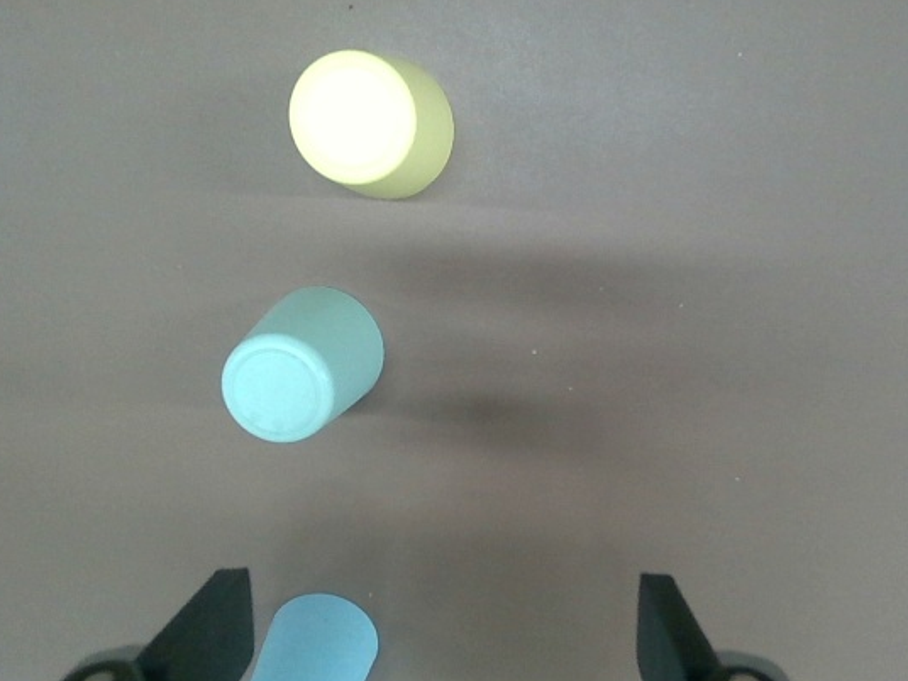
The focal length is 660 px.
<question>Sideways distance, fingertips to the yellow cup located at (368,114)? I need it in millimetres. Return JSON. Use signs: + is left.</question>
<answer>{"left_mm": 43}</answer>
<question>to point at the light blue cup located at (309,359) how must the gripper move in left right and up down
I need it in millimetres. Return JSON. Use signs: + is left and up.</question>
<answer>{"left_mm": 77, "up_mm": 37}</answer>
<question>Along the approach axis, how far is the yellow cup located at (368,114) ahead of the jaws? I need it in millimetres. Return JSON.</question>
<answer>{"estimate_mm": 138}</answer>
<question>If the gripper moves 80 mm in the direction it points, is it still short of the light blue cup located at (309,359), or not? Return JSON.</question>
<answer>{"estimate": true}</answer>
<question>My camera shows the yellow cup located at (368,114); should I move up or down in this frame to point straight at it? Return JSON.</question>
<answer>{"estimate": "up"}</answer>
